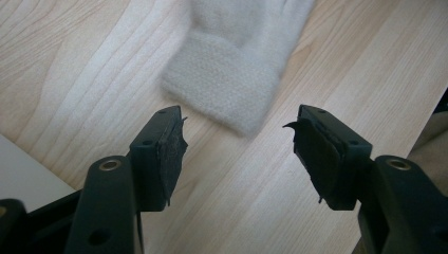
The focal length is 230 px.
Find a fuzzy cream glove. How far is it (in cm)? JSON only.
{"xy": [223, 72], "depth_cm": 15.6}
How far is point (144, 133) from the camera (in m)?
0.082
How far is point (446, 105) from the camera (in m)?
0.260
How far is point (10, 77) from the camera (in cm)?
15.1
